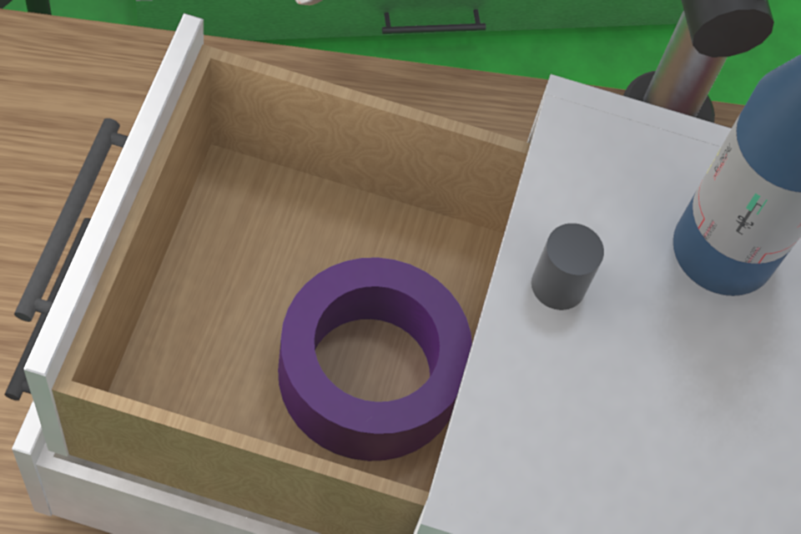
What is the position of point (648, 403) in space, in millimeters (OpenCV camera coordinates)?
(132, 73, 780)

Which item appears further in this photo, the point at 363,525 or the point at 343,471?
the point at 363,525

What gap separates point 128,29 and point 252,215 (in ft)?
1.075

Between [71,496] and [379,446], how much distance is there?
223 millimetres

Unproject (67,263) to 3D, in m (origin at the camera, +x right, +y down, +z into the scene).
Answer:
(-0.232, -0.003, 1.019)

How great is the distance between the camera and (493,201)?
3.112 ft

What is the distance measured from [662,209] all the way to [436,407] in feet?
0.574

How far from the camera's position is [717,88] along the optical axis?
227.0 cm

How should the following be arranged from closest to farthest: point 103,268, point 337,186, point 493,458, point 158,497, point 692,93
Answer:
point 493,458, point 103,268, point 158,497, point 337,186, point 692,93

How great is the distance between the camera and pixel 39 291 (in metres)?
0.852

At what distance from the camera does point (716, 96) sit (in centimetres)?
226.3

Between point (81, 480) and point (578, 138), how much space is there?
14.74 inches

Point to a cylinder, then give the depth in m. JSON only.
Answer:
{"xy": [566, 266], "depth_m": 0.763}

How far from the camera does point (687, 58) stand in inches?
43.55

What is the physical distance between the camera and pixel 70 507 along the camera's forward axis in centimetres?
98.0

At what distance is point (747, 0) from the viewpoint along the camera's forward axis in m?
1.033

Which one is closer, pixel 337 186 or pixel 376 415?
pixel 376 415

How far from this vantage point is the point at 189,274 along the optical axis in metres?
0.940
